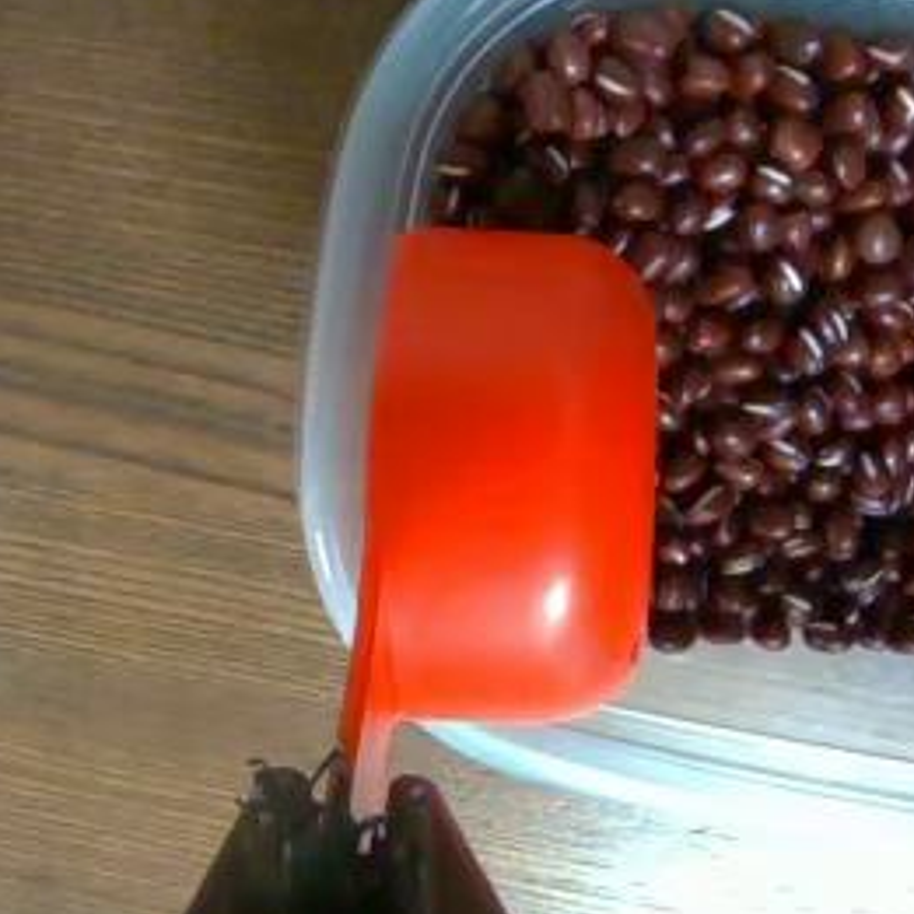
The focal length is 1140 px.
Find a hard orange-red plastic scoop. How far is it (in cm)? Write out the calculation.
Pixel: (509, 421)
Edges: (489, 720), (534, 235)
Size in pixels = √((534 - 489)² + (720 - 235)²) = 487 px
True size ≈ 5.2 cm
Distance from the camera = focal length · true size / size in pixels = 1140 · 5.2 / 487 = 12.2 cm
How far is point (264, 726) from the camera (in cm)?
23.9
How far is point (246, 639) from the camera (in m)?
0.235
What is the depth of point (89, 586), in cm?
23.7
